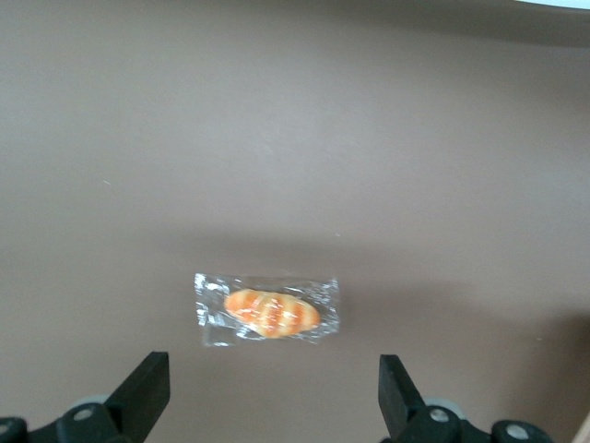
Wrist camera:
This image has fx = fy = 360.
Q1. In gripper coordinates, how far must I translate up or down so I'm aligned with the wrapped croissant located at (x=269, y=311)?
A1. 11.9cm down.

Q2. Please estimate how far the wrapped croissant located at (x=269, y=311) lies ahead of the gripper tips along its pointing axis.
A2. About 31.7cm.

